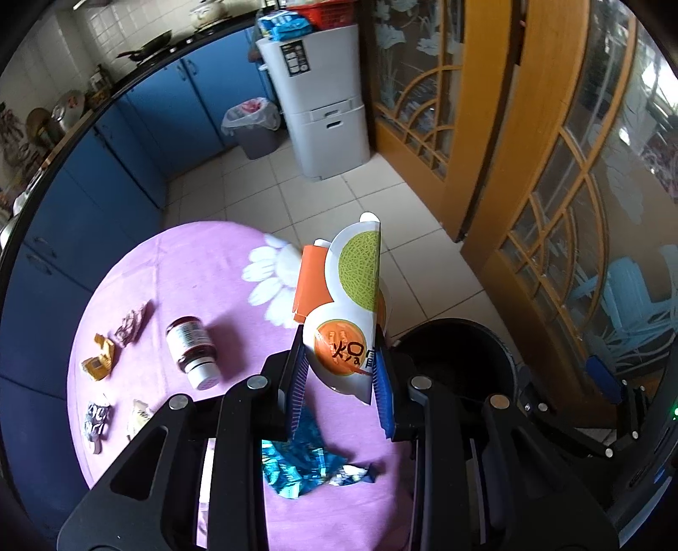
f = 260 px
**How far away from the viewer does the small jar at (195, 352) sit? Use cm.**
20.3 centimetres

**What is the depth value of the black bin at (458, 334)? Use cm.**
38.1 centimetres

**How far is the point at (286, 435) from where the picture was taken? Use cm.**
6.3 centimetres

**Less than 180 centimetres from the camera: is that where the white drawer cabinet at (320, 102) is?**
Yes

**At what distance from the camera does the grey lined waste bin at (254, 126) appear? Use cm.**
116.4 centimetres

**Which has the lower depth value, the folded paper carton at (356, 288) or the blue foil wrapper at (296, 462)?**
The folded paper carton

